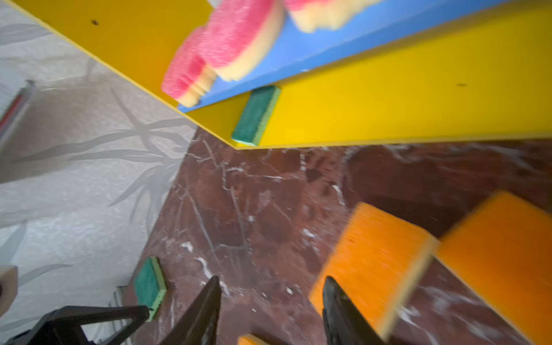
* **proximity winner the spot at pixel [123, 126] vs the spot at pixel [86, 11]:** The spot at pixel [86, 11]
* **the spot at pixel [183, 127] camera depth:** 65.4 centimeters
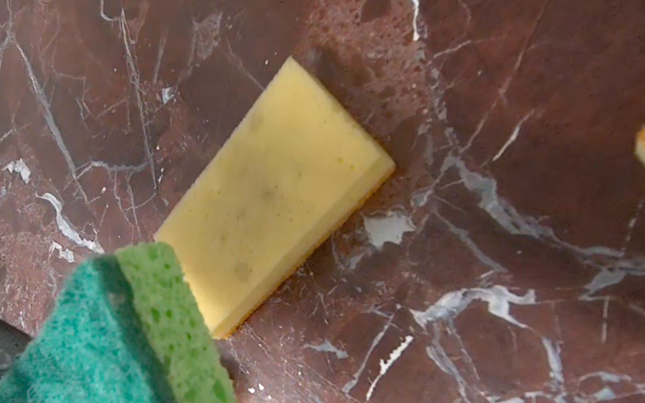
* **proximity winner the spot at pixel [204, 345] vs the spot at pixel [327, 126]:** The spot at pixel [204, 345]
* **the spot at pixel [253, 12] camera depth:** 28.9 centimeters
